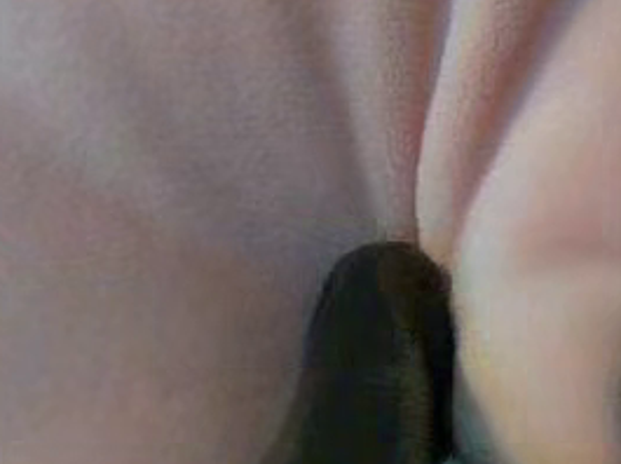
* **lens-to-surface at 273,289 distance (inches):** 3.7
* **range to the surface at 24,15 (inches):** 3.5
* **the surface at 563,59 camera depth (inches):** 3.3
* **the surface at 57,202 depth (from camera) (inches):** 3.6
